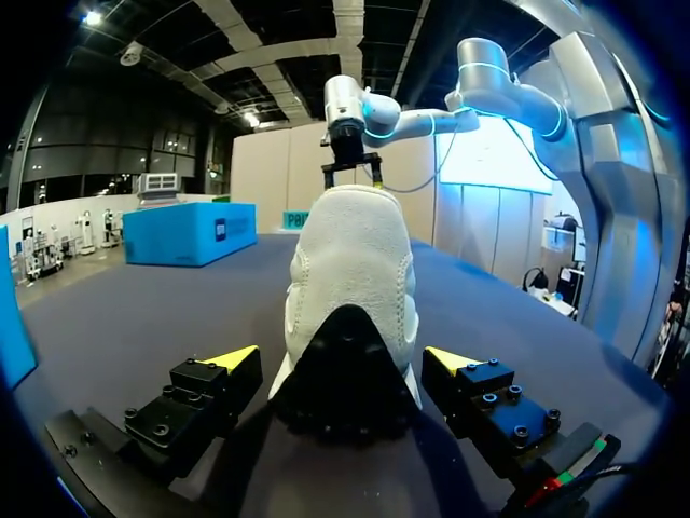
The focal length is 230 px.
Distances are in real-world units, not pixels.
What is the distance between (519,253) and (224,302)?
9.491ft

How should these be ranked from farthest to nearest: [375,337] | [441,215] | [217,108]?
[217,108] > [441,215] > [375,337]

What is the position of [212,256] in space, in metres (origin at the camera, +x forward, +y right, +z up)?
(0.478, -0.309, 0.019)

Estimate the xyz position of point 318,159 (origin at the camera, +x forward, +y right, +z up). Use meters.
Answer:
(2.285, -0.269, 1.140)

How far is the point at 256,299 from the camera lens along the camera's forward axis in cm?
28.6

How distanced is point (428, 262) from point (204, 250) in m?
0.53

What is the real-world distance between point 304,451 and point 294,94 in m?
5.86

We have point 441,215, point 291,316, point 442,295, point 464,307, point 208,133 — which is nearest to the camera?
point 291,316

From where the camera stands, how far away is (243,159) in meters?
2.38

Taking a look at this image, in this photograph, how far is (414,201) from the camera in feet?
6.83

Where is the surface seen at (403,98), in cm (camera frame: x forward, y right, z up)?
(437.9, 148.1, 405.8)

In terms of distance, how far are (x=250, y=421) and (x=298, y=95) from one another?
6.00 meters

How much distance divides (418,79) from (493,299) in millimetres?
5177

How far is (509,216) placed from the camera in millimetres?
2018

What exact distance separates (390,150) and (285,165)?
46.28 inches

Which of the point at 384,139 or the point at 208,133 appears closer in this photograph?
the point at 384,139

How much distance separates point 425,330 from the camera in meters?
0.22

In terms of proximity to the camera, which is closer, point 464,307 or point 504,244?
point 464,307

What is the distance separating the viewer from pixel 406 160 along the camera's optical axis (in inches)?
78.84

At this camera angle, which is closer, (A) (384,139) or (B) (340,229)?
(B) (340,229)

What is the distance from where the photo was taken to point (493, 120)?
1365 millimetres

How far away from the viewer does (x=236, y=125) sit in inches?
214.87

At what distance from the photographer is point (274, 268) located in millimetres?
445
